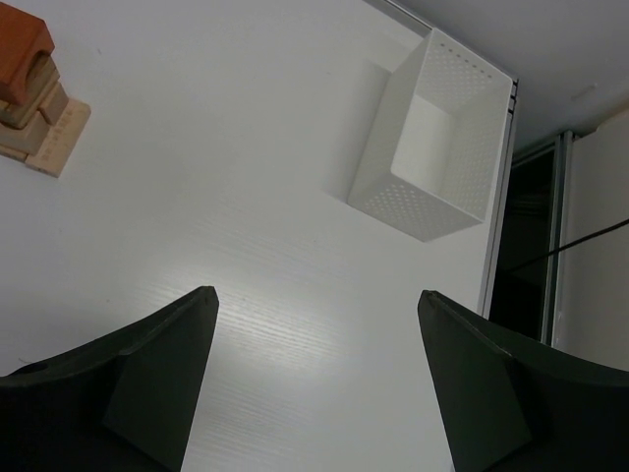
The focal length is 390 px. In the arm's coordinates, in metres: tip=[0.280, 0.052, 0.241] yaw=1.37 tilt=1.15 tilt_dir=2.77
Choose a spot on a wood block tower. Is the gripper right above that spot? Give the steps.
Wood block tower: at (42, 122)
Spot straight below the gripper: (228, 326)
Gap right in the picture ~ -0.171 m
Gap up in the picture ~ 0.170 m
Picture right, in the arm's axes = (cos(yaw), sin(yaw)) = (cos(1.37), sin(1.37)) = (0.199, 0.980)
Picture up, in the arm's axes = (-sin(yaw), cos(yaw)) = (-0.980, 0.199)
Move = gap right * picture right + gap up * picture up = -0.171 * (0.199, 0.980) + 0.170 * (-0.980, 0.199) = (-0.201, -0.134) m
New position = tip + move = (0.280, 0.052) + (-0.201, -0.134) = (0.079, -0.082) m
Length of the move = sqrt((-0.201)**2 + (-0.134)**2) = 0.242 m
Lined up (within 0.02 m)? 0.242 >= 0.02, so no
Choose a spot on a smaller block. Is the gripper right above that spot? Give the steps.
Smaller block: at (53, 105)
Spot straight below the gripper: (228, 326)
Gap right in the picture ~ -0.165 m
Gap up in the picture ~ 0.186 m
Picture right, in the arm's axes = (cos(yaw), sin(yaw)) = (cos(1.37), sin(1.37)) = (0.199, 0.980)
Picture up, in the arm's axes = (-sin(yaw), cos(yaw)) = (-0.980, 0.199)
Move = gap right * picture right + gap up * picture up = -0.165 * (0.199, 0.980) + 0.186 * (-0.980, 0.199) = (-0.215, -0.125) m
New position = tip + move = (0.280, 0.052) + (-0.215, -0.125) = (0.065, -0.073) m
Length of the move = sqrt((-0.215)**2 + (-0.125)**2) = 0.249 m
Lined up (within 0.02 m)? 0.249 >= 0.02, so no
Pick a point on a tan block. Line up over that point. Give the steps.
Tan block: at (49, 161)
Spot straight below the gripper: (228, 326)
Gap right in the picture ~ -0.168 m
Gap up in the picture ~ 0.142 m
Picture right, in the arm's axes = (cos(yaw), sin(yaw)) = (cos(1.37), sin(1.37)) = (0.199, 0.980)
Picture up, in the arm's axes = (-sin(yaw), cos(yaw)) = (-0.980, 0.199)
Move = gap right * picture right + gap up * picture up = -0.168 * (0.199, 0.980) + 0.142 * (-0.980, 0.199) = (-0.173, -0.136) m
New position = tip + move = (0.280, 0.052) + (-0.173, -0.136) = (0.107, -0.084) m
Length of the move = sqrt((-0.173)**2 + (-0.136)**2) = 0.220 m
Already lined up (within 0.02 m)? 0.220 >= 0.02, so no
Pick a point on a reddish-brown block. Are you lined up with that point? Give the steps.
Reddish-brown block: at (25, 34)
Spot straight below the gripper: (228, 326)
Gap right in the picture ~ -0.167 m
Gap up in the picture ~ 0.199 m
Picture right, in the arm's axes = (cos(yaw), sin(yaw)) = (cos(1.37), sin(1.37)) = (0.199, 0.980)
Picture up, in the arm's axes = (-sin(yaw), cos(yaw)) = (-0.980, 0.199)
Move = gap right * picture right + gap up * picture up = -0.167 * (0.199, 0.980) + 0.199 * (-0.980, 0.199) = (-0.228, -0.124) m
New position = tip + move = (0.280, 0.052) + (-0.228, -0.124) = (0.052, -0.072) m
Length of the move = sqrt((-0.228)**2 + (-0.124)**2) = 0.260 m
Lined up (within 0.02 m)? 0.260 >= 0.02, so no
